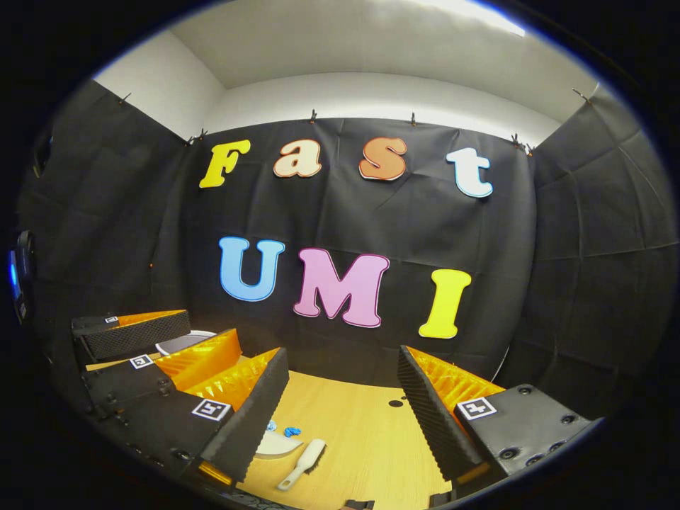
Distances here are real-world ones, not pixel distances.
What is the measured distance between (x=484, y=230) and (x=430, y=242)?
0.845 feet

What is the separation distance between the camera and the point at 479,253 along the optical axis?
0.824 metres

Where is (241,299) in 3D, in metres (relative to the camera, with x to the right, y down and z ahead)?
(-0.507, 0.255, 1.066)

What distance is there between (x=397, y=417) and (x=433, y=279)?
2.119 ft

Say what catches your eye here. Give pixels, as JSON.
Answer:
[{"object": "broom", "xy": [303, 463]}]

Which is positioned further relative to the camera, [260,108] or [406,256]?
[260,108]

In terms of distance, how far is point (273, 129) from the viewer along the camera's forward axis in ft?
3.853

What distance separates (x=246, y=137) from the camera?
47.88 inches

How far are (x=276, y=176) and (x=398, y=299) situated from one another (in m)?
0.914

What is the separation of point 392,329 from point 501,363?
0.574 metres

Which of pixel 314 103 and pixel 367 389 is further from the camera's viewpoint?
pixel 314 103

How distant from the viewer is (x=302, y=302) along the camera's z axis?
3.225 feet

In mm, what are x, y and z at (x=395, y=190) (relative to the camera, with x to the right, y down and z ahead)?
(245, -322, 946)

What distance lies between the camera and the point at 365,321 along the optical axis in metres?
0.905

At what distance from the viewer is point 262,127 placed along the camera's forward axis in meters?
1.203

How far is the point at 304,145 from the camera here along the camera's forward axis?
1096 millimetres

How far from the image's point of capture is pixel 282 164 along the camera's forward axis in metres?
1.108
